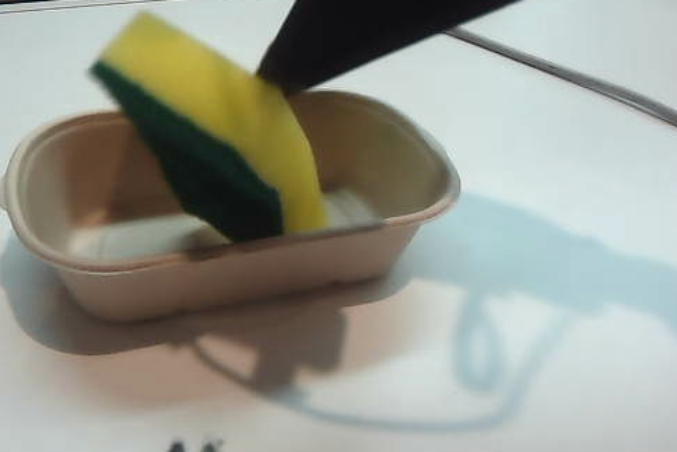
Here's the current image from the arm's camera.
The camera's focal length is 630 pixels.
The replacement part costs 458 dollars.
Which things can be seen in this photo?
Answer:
A two-coloured sponge, a tan container, a dark gripper tip and a thin cable-like strip are in view on a white surface.
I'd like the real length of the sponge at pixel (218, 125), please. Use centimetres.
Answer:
9.5 cm.
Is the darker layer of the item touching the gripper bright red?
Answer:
No, the darker layer is green.
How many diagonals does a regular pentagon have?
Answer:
A regular pentagon has five diagonals.
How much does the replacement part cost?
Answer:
458 dollars
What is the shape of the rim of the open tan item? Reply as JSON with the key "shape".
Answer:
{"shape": "rounded rectangle"}
